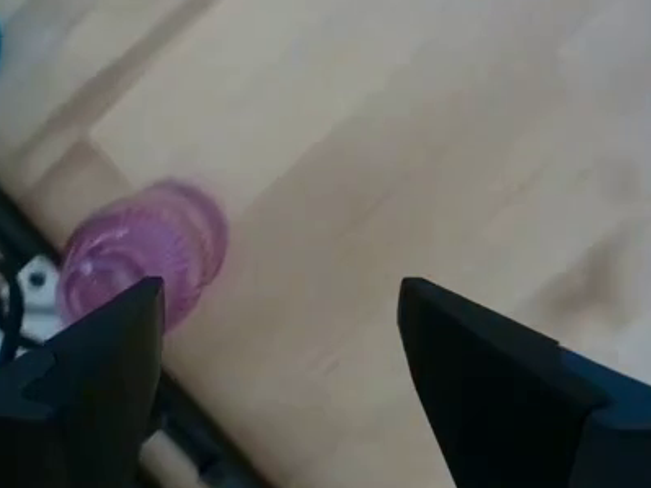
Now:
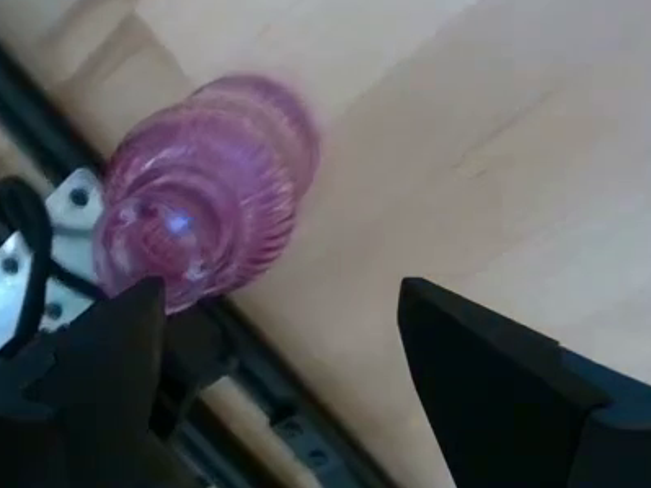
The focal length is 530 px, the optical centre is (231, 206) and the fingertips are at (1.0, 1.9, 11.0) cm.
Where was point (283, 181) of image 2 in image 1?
[197, 257]
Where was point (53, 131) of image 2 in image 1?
[16, 227]
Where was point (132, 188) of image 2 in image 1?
[85, 257]
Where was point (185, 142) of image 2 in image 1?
[125, 226]
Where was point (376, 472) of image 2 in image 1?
out of view
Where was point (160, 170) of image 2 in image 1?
[105, 247]
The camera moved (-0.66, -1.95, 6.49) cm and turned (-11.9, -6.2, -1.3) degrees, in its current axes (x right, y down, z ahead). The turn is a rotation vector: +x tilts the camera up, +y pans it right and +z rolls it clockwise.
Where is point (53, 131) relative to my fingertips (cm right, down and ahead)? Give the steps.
Match in image 1: (16, 227)
Lens distortion: small
With the camera's turn undone = (16, 227) rotated by (11.9, 6.2, 1.3) degrees = (79, 113)
Shift in x = 79 - 53 = 26 px
Pixels from centre = 79 - 231 = -152 px
Depth = (focal length * move right - pixels from centre * move ahead) / shift = (530 * (-0.66) - (-152) * 6.49) / 26 = (-349.8 - (-986.48)) / 26 = 636.68 / 26 = 24.5 cm
Right of the camera = (x - centre x) * depth / focal length = (53 - 231) * 24.5 / 530 = -8.2 cm
Down from the camera = (y - centre y) * depth / focal length = (131 - 206) * 24.5 / 530 = -3.5 cm
From the fingertips = (right, down, depth) - fingertips = (-8.2, -3.5, 24.5) - (1.0, 1.9, 11.0) = (-9.2, -5.4, 13.5) cm
If I closed now, would that point be between the fingertips? no
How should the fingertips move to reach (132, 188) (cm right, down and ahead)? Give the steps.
Match in image 1: (85, 257)
Lens distortion: small
With the camera's turn undone = (85, 257) rotated by (11.9, 6.2, 1.3) degrees = (145, 144)
Shift in y = 144 - 188 = -44 px
Pixels from centre = 144 - 206 = -62 px
Depth = (focal length * move down - pixels from centre * move ahead) / shift = (530 * (-1.95) - (-62) * 6.49) / (-44) = (-1033.5 - (-402.38)) / (-44) = -631.12 / (-44) = 14.3 cm
Right of the camera = (x - centre x) * depth / focal length = (132 - 231) * 14.3 / 530 = -2.7 cm
Down from the camera = (y - centre y) * depth / focal length = (188 - 206) * 14.3 / 530 = -0.5 cm
From the fingertips = (right, down, depth) - fingertips = (-2.7, -0.5, 14.3) - (1.0, 1.9, 11.0) = (-3.7, -2.4, 3.3) cm
If I closed now, would that point be between the fingertips? no
